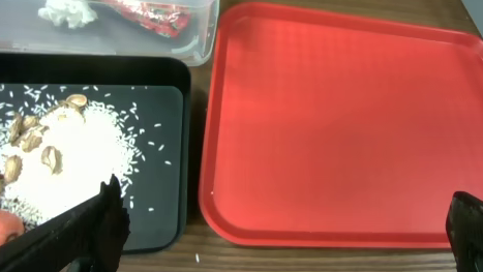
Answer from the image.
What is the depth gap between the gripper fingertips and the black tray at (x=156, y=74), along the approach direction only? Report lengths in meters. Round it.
0.26 m along the approach axis.
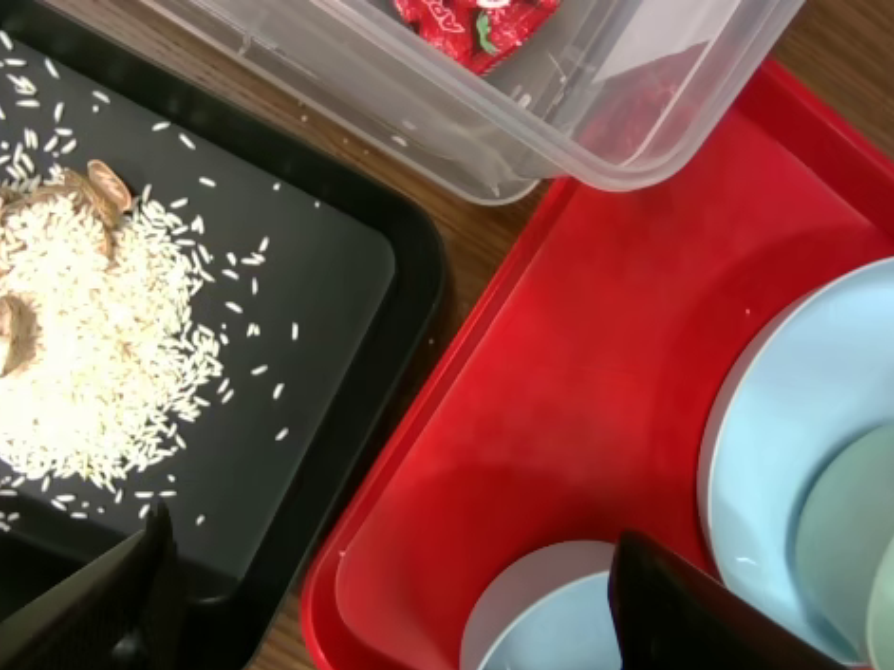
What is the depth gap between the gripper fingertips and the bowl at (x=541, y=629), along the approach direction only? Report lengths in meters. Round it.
0.12 m along the approach axis.
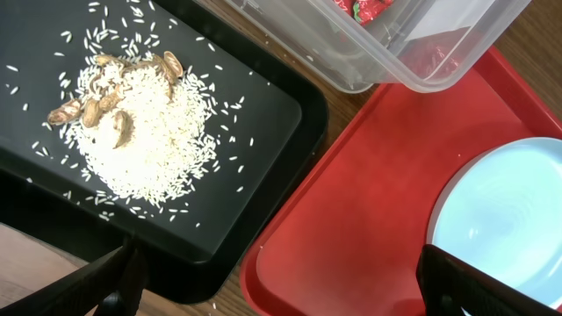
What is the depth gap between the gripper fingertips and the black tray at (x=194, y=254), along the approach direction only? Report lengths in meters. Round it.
0.11 m along the approach axis.
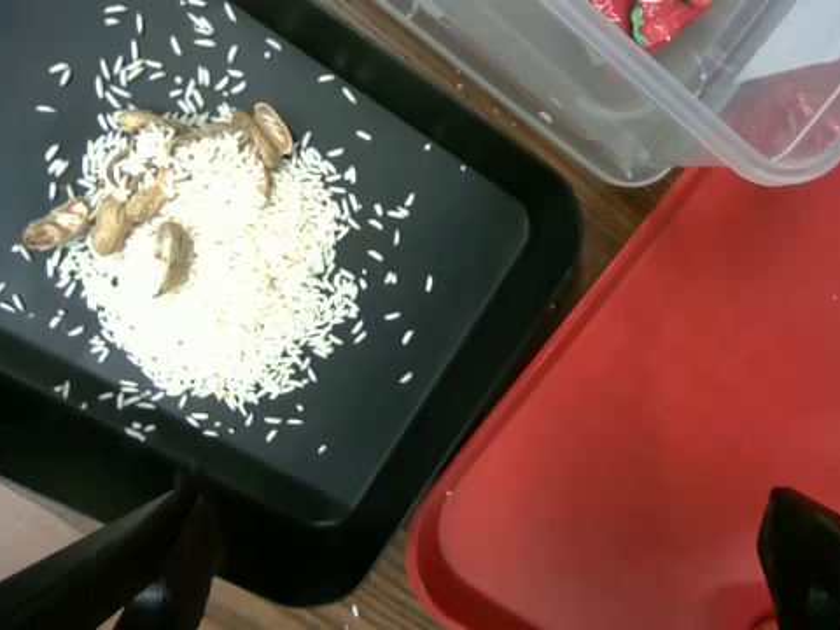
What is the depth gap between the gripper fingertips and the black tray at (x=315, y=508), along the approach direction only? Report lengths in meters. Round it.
0.11 m along the approach axis.
